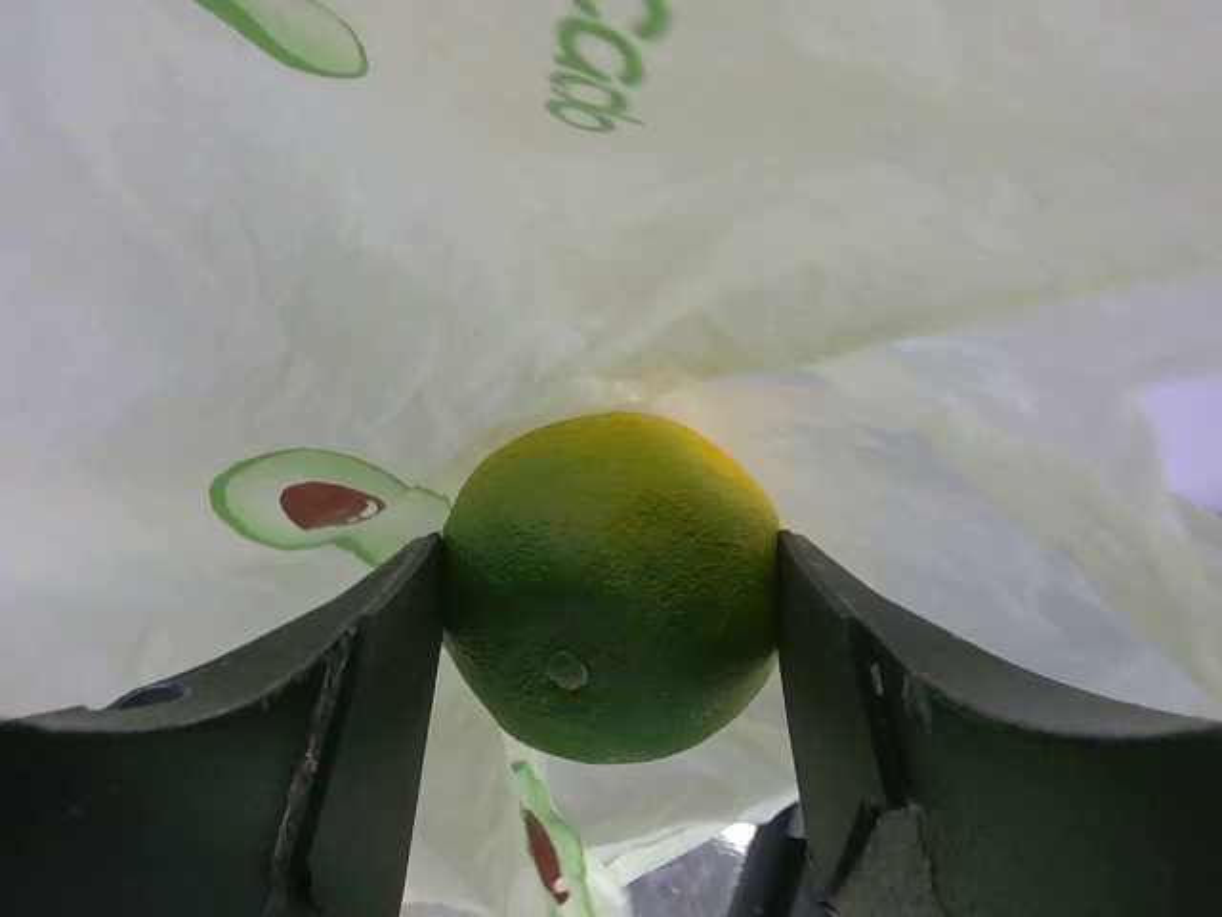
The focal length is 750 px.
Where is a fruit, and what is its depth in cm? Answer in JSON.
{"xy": [608, 554], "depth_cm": 13.0}
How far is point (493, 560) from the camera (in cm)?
13.5
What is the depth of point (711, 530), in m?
0.13
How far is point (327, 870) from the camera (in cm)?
8.3
